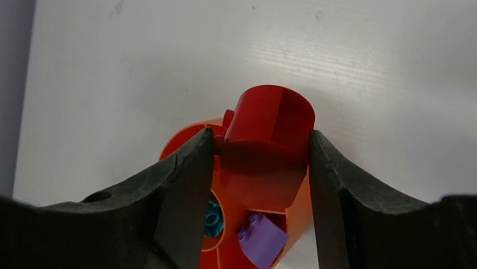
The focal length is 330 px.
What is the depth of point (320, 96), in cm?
34.2
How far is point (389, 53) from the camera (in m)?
0.309
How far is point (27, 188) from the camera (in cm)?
63.7
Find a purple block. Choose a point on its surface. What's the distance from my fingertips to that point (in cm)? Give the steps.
Where the fingertips would meet: pixel (260, 137), depth ~ 14.9 cm
Purple block: pixel (263, 240), depth ~ 25.2 cm
Ahead = object depth - fingertip depth = 25.2 - 14.9 = 10.3 cm
Right of the fingertips ~ -0.2 cm
Down from the fingertips ~ 9.2 cm
Total distance = sqrt(ahead**2 + right**2 + down**2) = sqrt(10.3**2 + (-0.2)**2 + 9.2**2) = 13.8 cm
